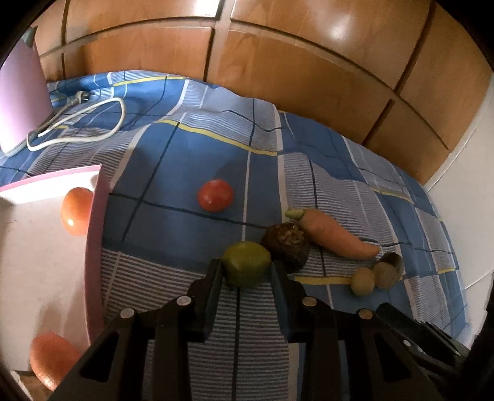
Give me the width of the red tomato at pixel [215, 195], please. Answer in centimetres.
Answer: Looks like 3 centimetres.
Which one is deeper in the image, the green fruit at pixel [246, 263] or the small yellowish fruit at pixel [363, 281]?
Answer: The small yellowish fruit is further away.
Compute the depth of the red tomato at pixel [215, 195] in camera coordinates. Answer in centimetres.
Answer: 15 centimetres from the camera.
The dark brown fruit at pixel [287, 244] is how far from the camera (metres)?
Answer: I'd say 0.14 metres.
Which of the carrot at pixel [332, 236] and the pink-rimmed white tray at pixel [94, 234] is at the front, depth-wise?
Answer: The pink-rimmed white tray, by the look of it.
